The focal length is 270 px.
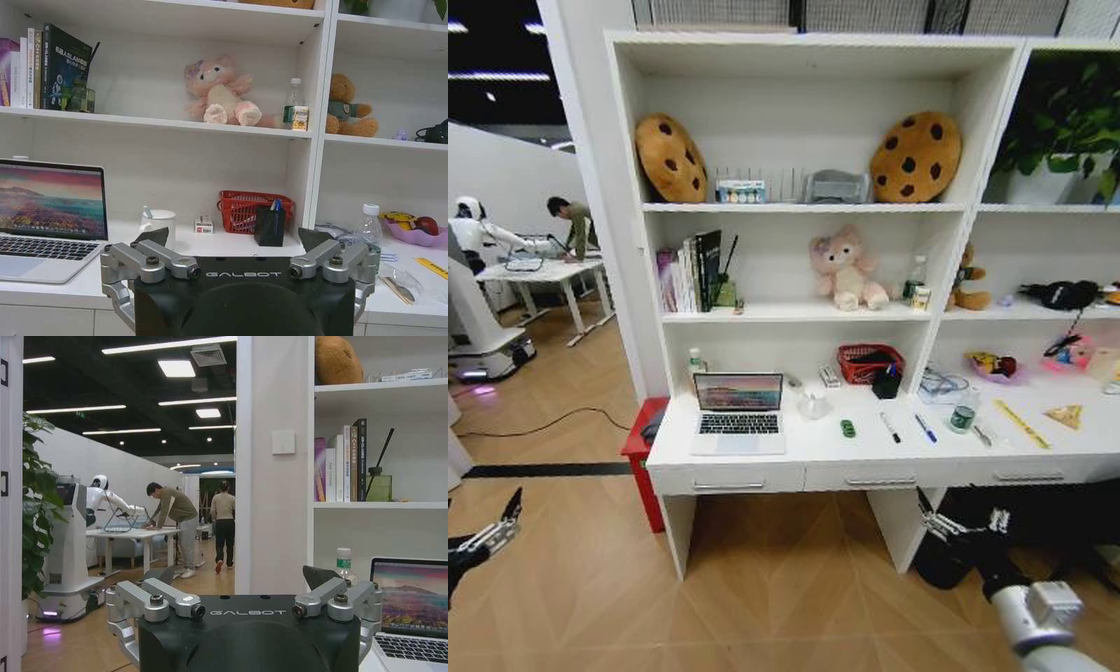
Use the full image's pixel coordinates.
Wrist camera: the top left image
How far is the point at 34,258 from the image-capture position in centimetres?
58.8

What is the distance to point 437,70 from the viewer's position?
3.466 feet

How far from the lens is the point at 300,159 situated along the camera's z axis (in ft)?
2.956

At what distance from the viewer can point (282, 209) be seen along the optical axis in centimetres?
84.2

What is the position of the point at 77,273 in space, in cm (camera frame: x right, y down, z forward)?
(-28.9, 21.1, 55.1)

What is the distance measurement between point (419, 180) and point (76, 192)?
122.2 cm

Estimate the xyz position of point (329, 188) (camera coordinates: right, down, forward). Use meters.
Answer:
(0.430, 0.071, 1.077)

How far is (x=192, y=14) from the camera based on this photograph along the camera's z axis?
0.820 m

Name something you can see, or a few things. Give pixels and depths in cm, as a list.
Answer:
- laptop [50,218]: 68.9 cm
- red basket [252,210]: 88.3 cm

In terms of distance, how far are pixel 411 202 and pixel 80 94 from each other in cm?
129.7

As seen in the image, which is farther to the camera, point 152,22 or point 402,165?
point 402,165

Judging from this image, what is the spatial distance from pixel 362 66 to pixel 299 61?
25.8 centimetres

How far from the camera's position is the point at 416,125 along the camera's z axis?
107.3 cm

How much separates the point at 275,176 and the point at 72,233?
2.308ft

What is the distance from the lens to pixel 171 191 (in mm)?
1045

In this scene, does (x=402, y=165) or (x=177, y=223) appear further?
(x=402, y=165)

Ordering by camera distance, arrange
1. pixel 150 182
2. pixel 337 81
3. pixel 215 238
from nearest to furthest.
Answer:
1. pixel 215 238
2. pixel 337 81
3. pixel 150 182

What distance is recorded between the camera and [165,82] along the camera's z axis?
100.9 cm
